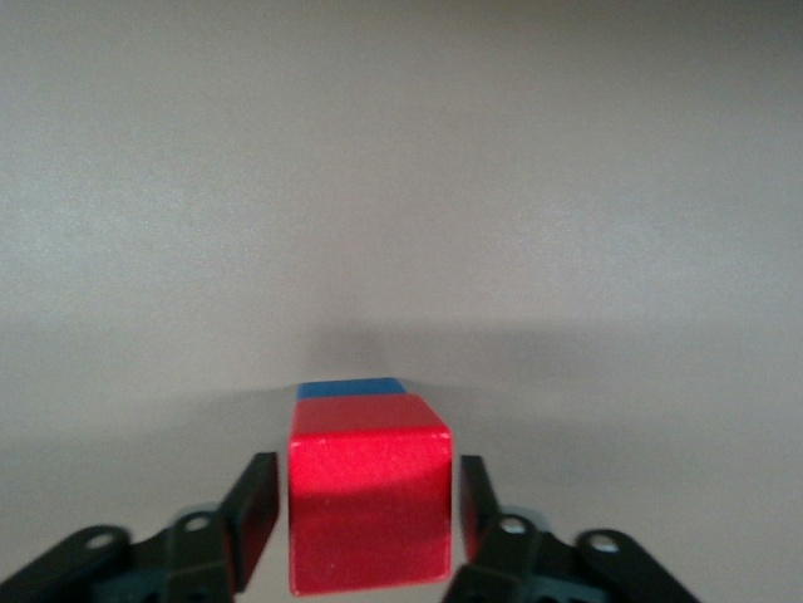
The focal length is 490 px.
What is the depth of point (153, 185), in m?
0.224
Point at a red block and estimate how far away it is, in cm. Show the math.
Pixel: (368, 504)
Edge pixels: (289, 488), (452, 488)
Span in the image = 452 - 289 = 163 px
Physical span ≈ 5.0 cm
Depth = focal length * physical span / span in the image = 490 * 5.0 / 163 = 15.0 cm
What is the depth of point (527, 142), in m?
0.252
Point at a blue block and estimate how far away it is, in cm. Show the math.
Pixel: (349, 388)
Edge pixels: (297, 391), (402, 385)
Span in the image = sqrt((402 - 297)^2 + (391 - 385)^2) = 105 px
Physical span ≈ 4.9 cm
Depth = focal length * physical span / span in the image = 490 * 4.9 / 105 = 22.9 cm
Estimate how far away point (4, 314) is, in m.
0.217
